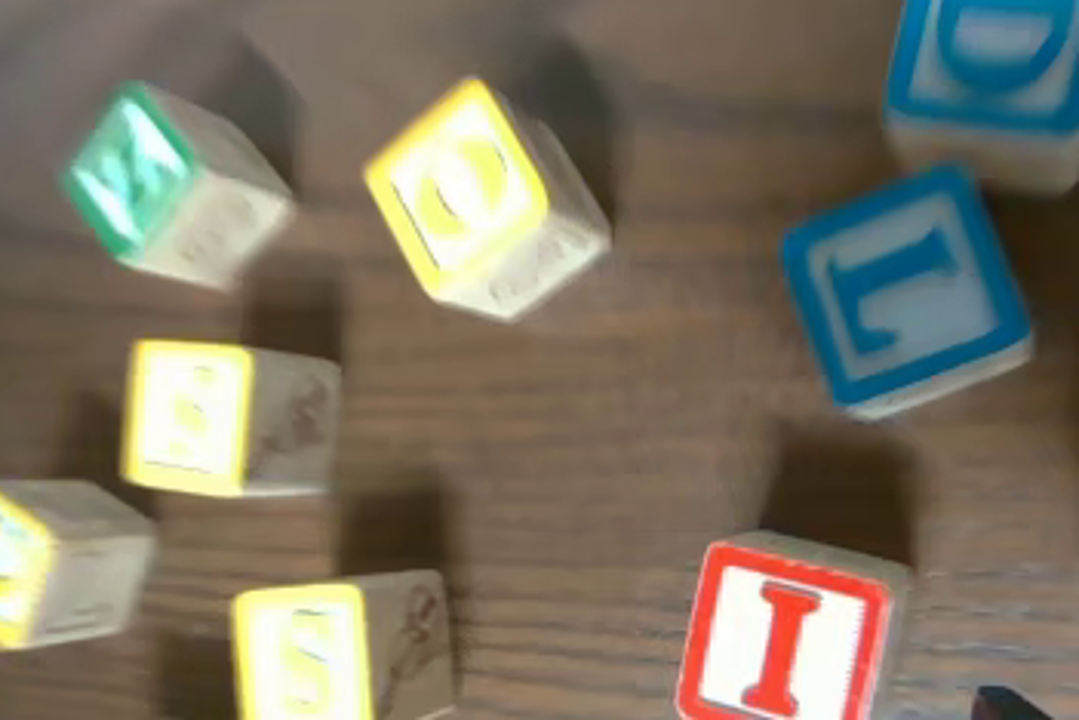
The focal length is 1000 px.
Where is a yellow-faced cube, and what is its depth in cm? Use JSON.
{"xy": [238, 407], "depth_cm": 19.9}
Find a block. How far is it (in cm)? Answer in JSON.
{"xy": [484, 195], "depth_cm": 17.9}
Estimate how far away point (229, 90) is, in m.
0.24
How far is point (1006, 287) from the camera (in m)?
0.15
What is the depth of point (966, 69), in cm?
14.9
